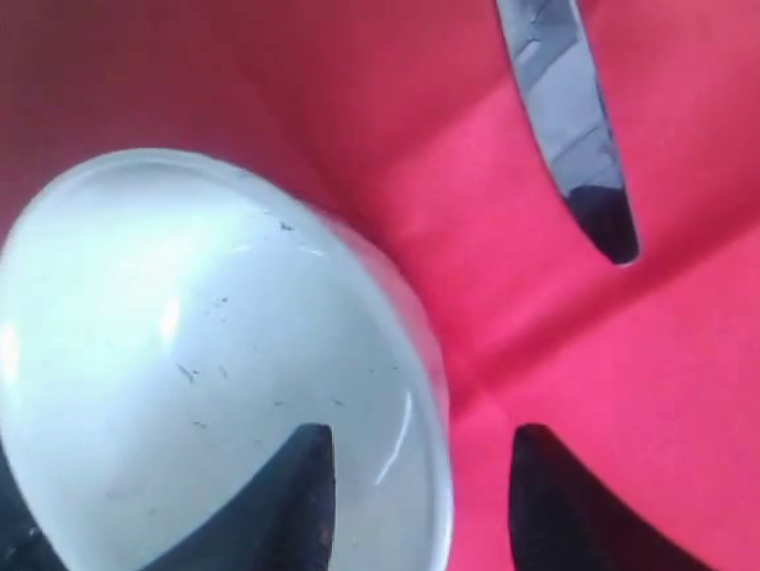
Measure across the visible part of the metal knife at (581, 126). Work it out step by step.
True size ≈ 1.6 cm
Edges: (534, 139), (608, 119)
Size in pixels = √((608 − 534)² + (139 − 119)²) = 77 px
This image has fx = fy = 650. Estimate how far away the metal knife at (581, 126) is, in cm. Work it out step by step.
Depth = focal length × true size / size in pixels = 650 × 1.6 / 77 = 13.5 cm
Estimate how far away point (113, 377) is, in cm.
18.8
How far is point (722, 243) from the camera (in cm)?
13.8
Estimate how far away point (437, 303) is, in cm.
16.7
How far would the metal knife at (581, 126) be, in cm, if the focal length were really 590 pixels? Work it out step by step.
Depth = focal length × true size / size in pixels = 590 × 1.6 / 77 = 12.3 cm
